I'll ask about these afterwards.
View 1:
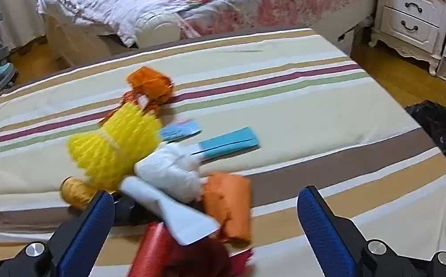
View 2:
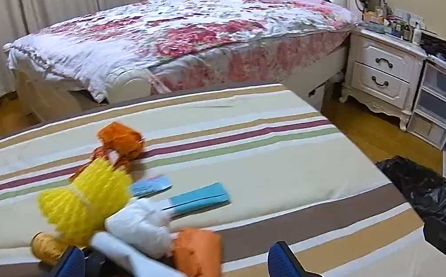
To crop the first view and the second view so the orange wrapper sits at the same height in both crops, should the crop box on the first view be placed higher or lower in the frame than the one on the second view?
Higher
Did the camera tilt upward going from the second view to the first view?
No
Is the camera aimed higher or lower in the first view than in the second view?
Lower
